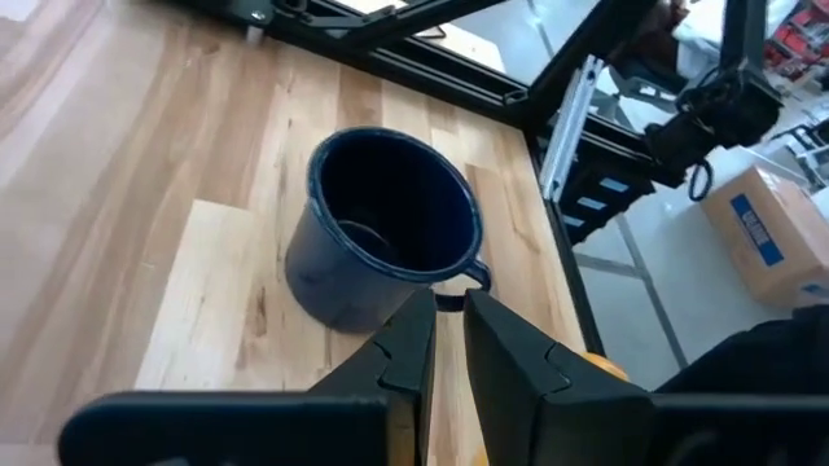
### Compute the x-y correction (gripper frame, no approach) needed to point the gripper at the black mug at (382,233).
left 36 millimetres, then down 46 millimetres

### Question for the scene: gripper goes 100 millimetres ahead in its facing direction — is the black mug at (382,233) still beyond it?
yes

